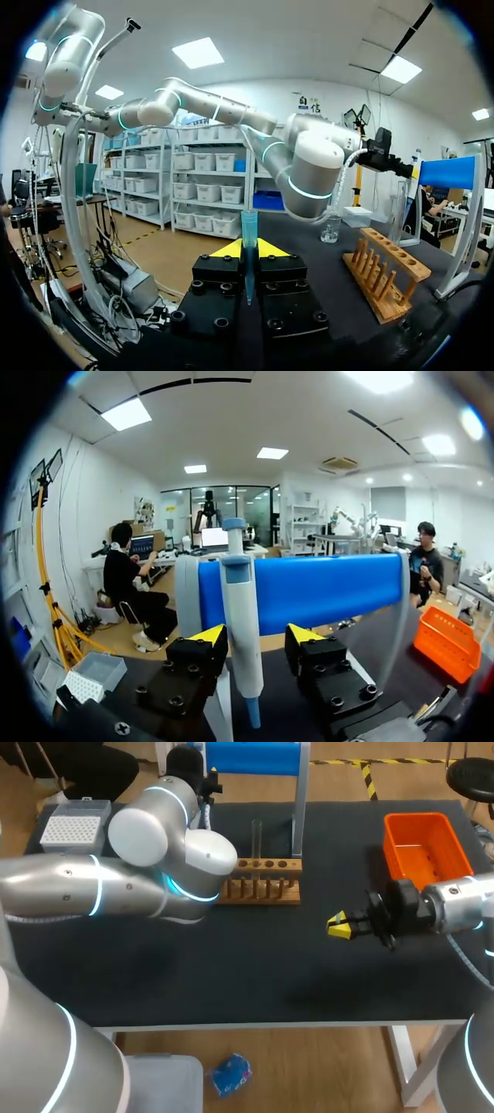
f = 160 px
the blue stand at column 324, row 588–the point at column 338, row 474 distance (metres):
5.23
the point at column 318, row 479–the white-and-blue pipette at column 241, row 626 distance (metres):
5.33
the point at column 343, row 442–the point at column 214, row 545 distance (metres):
2.90
